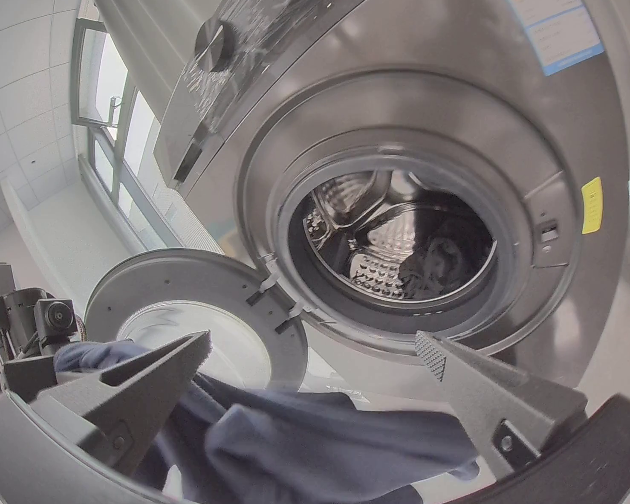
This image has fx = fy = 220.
**Question:** Which one is more distant from the lens: the spot at pixel column 452, row 189 or the spot at pixel column 359, row 361?
**Answer:** The spot at pixel column 359, row 361

**Question:** How far into the scene is the spot at pixel column 223, row 25, counting from the camera?
**Answer:** 13.5 centimetres

**Question:** Which one's nearer, the spot at pixel column 392, row 154 or the spot at pixel column 112, row 224?
**Answer:** The spot at pixel column 392, row 154

